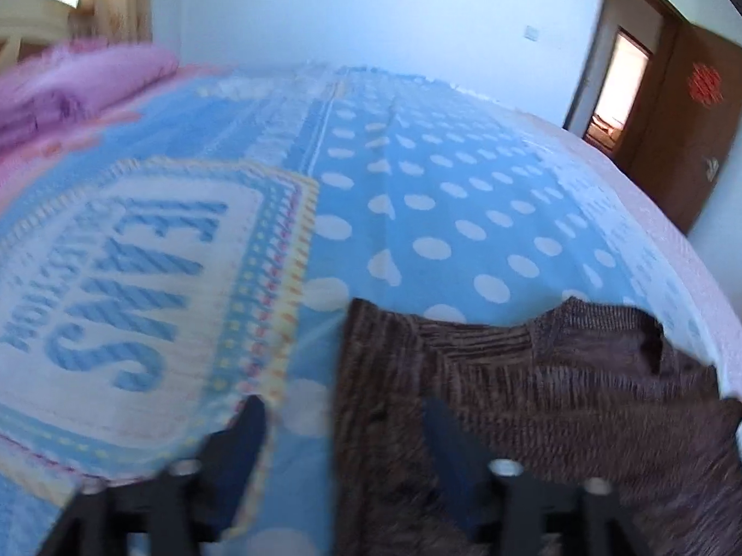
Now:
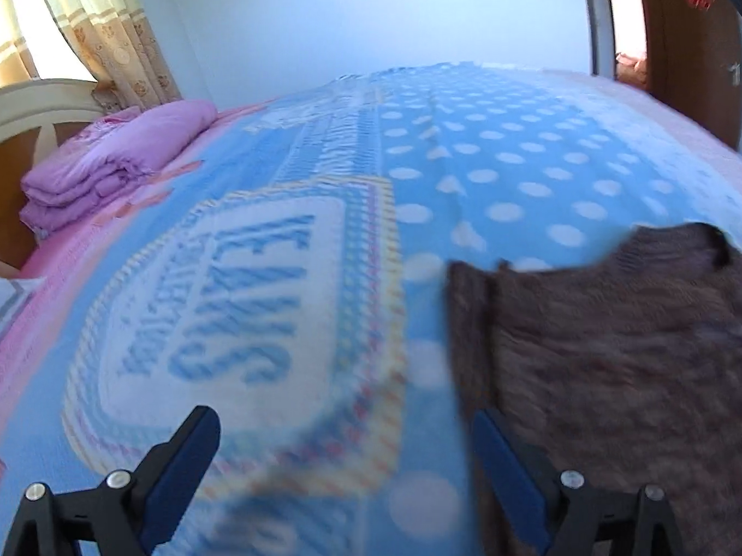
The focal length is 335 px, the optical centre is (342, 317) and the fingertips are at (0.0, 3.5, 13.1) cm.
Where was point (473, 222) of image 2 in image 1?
[393, 251]
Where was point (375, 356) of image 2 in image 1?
[252, 385]
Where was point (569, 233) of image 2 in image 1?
[495, 286]
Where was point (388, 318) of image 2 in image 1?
[274, 344]
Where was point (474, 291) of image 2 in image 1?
[373, 334]
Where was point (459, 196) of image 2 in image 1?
[388, 219]
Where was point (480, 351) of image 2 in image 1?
[365, 405]
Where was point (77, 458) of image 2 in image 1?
out of view
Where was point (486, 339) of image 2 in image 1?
[374, 392]
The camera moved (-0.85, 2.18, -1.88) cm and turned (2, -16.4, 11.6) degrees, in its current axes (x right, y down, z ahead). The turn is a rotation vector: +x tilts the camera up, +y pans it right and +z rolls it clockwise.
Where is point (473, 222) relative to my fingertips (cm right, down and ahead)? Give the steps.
In image 1: (393, 251)
Lens distortion: too large to triangulate
Depth ≈ 24.4 cm
Right of the camera ≈ 10.4 cm
Down from the camera ≈ -7.6 cm
From the fingertips = (right, down, depth) − fingertips = (10.4, -7.6, 24.4) − (0.0, 3.5, 13.1) = (10.4, -11.1, 11.3) cm
Would the fingertips close on that exact spot? no
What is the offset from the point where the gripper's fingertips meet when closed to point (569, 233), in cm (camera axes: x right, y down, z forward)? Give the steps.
In image 1: (495, 286)
Lens distortion: too large to triangulate
Depth ≈ 21.6 cm
Right of the camera ≈ 18.2 cm
Down from the camera ≈ -6.7 cm
From the fingertips = (right, down, depth) − fingertips = (18.2, -6.7, 21.6) − (0.0, 3.5, 13.1) = (18.2, -10.2, 8.5) cm
Would the fingertips close on that exact spot? no
